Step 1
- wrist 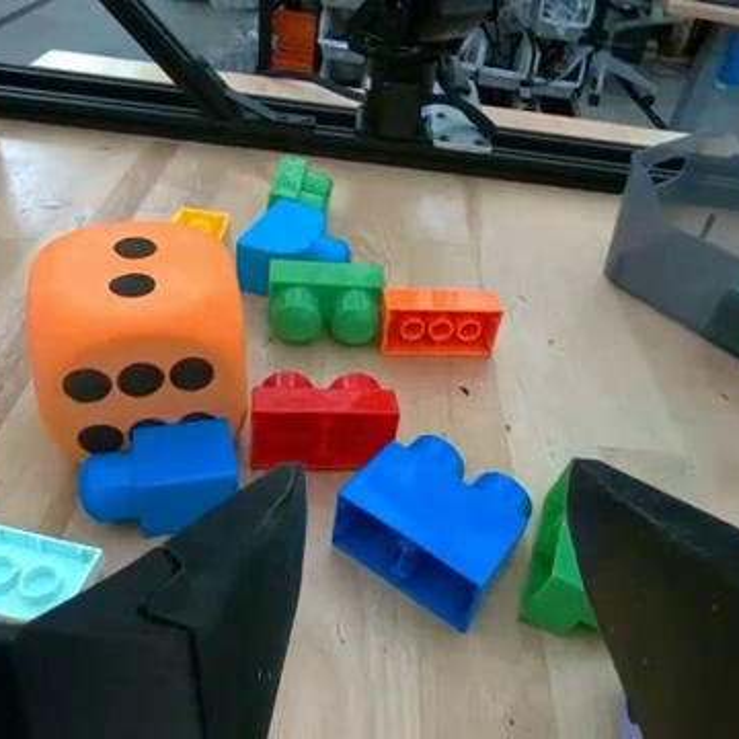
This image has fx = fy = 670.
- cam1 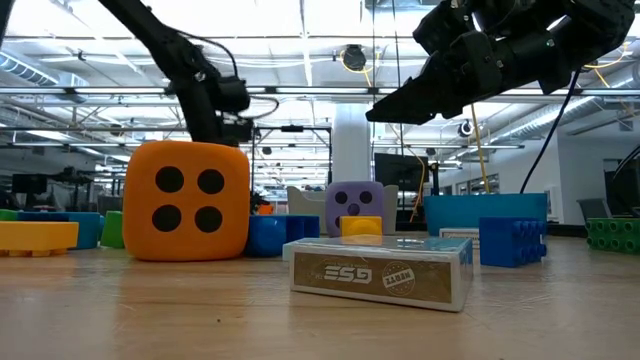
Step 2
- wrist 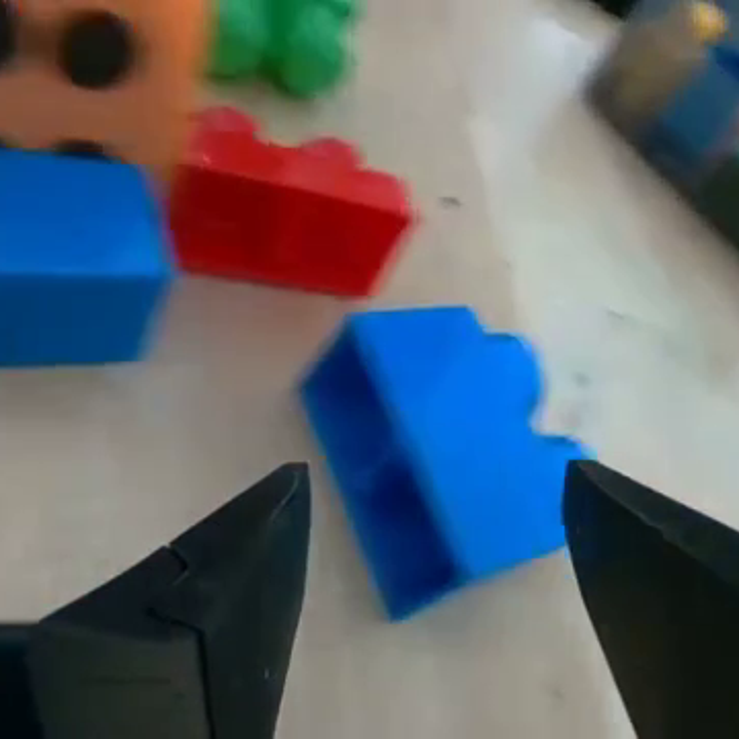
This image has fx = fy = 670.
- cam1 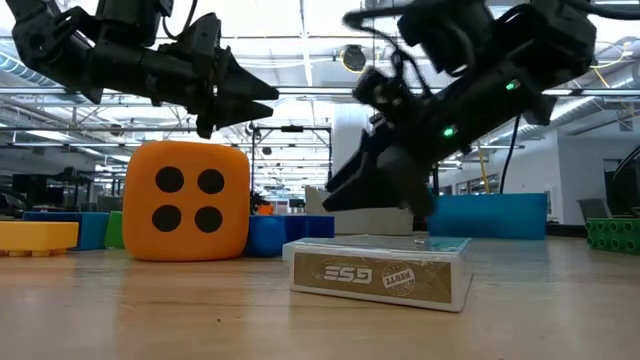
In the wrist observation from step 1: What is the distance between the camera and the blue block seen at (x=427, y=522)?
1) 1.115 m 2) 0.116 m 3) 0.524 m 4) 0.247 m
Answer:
4
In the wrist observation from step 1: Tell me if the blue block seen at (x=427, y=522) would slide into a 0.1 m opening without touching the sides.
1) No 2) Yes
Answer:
2
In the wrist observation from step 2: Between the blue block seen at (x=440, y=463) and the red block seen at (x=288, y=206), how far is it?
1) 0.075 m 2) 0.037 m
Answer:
1
